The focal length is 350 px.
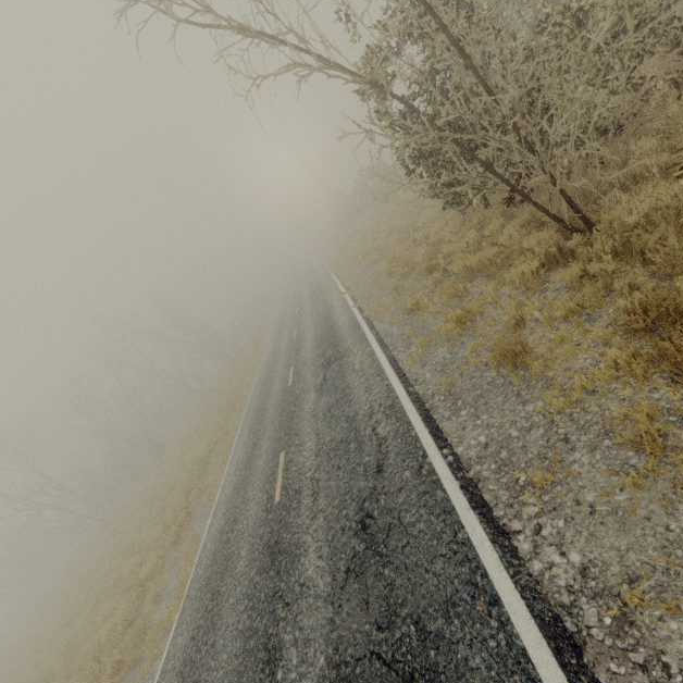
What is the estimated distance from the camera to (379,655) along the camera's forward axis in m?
3.60

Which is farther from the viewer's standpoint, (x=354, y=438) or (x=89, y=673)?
(x=89, y=673)

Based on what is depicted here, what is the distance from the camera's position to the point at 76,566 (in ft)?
84.9

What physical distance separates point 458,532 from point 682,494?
2.03m

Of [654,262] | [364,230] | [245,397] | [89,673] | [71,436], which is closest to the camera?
[654,262]

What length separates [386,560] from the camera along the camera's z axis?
4.34 metres

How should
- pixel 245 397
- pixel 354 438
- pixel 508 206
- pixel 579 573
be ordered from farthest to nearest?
pixel 245 397, pixel 508 206, pixel 354 438, pixel 579 573

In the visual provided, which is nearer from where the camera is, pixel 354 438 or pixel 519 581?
pixel 519 581

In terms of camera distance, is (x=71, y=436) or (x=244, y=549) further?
(x=71, y=436)

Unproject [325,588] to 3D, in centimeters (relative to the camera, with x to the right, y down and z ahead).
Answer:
(-22, 339, 475)

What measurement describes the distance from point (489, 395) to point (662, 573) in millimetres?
2758

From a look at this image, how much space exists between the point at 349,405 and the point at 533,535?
4991 mm

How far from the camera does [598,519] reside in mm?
3148

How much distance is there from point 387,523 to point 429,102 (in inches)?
313

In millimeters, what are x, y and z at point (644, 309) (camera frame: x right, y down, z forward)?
(3459, -366, 4005)

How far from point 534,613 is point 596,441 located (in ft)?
5.76

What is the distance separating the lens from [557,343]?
15.6 feet

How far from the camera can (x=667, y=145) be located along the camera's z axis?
5.87m

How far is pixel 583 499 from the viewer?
11.0 feet

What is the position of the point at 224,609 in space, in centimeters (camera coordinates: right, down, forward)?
(-215, 491, 635)

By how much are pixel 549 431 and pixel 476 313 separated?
3.19 meters

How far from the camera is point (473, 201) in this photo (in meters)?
7.73

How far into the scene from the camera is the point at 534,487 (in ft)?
12.4
